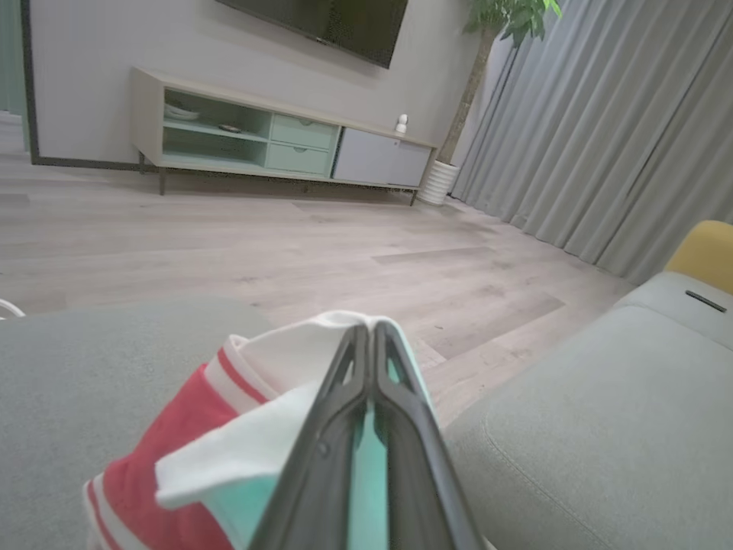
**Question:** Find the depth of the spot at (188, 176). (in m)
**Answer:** 2.21 m

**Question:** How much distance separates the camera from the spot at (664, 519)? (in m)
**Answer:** 0.42 m

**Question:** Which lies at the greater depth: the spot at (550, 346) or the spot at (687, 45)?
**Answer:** The spot at (687, 45)

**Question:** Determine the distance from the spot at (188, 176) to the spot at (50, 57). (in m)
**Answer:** 0.77 m

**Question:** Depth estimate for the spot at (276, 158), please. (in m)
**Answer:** 2.15 m

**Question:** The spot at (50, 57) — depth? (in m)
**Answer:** 1.61 m

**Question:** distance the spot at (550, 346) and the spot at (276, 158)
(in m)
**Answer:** 1.70 m

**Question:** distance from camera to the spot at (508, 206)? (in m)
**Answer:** 3.72 m

